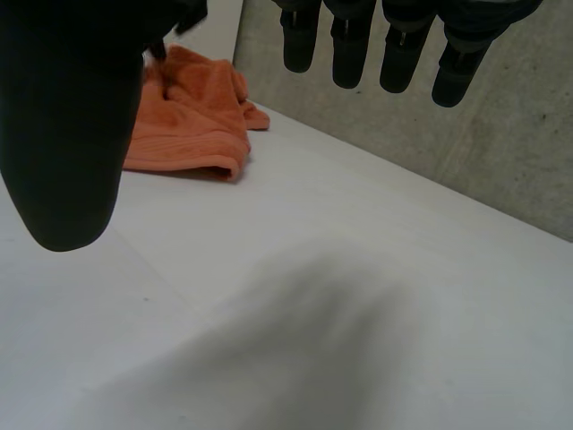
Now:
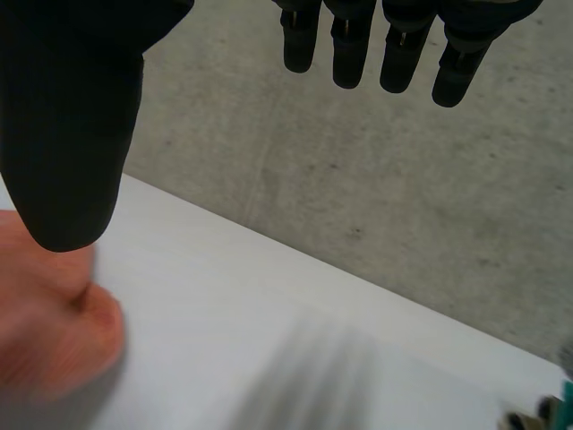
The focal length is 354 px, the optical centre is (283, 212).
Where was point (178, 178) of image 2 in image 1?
[365, 130]
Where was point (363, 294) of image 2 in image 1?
out of view
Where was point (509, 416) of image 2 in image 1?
out of view
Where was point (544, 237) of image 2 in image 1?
out of view
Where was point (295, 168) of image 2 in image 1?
[518, 118]
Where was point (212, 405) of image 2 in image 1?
[518, 363]
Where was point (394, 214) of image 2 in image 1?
out of view
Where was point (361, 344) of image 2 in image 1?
out of view
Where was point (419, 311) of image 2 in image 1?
out of view
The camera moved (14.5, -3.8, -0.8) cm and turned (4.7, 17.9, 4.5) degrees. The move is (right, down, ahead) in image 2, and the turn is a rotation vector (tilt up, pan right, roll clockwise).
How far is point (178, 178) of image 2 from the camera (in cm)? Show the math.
In image 1: (365, 130)
Lens distortion: small
With the camera's turn undone = (365, 130) rotated by (-4.7, -17.9, -4.5) degrees = (247, 160)
Disparity in x = 247 - 178 = 69 px
Pixels from centre = 247 - 283 = -36 px
Depth = (focal length × move right - pixels from centre × move ahead) / disparity = (354 × 14.5 - (-36) × (-0.8)) / 69 = (5133 - 28.8) / 69 = 5104.2 / 69 = 74.0 cm
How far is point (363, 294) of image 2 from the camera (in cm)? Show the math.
In image 1: out of view, so can't triangulate
Estimated depth ≈ 56.5 cm
